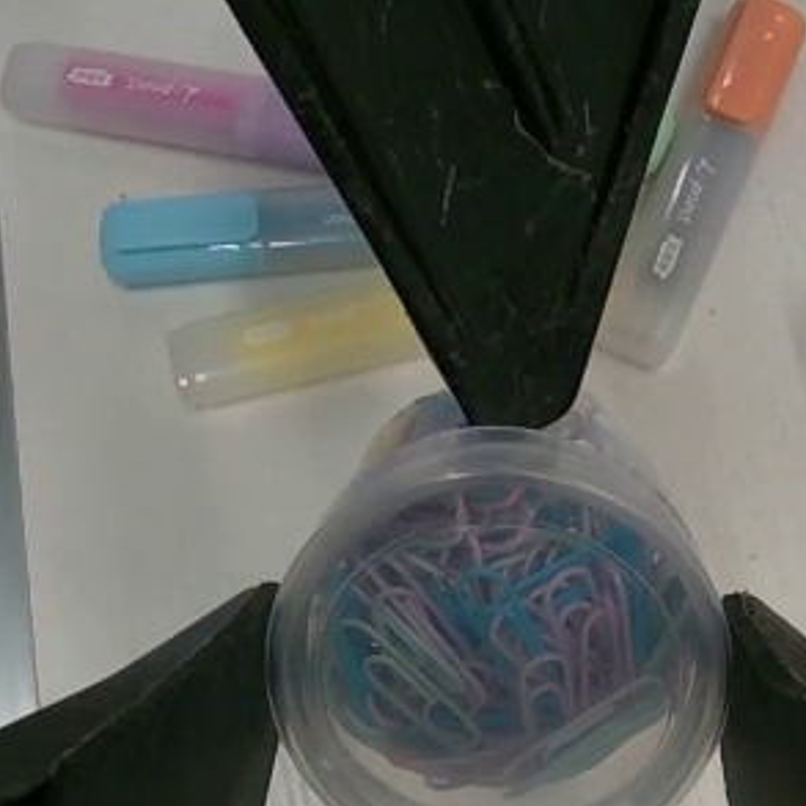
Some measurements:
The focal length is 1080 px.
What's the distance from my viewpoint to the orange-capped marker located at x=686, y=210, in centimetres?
29.7
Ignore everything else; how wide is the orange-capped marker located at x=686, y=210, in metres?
0.022
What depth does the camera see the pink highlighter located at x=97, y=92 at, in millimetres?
303
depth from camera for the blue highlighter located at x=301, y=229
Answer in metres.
0.295
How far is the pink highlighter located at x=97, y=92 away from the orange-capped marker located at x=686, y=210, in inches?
6.7
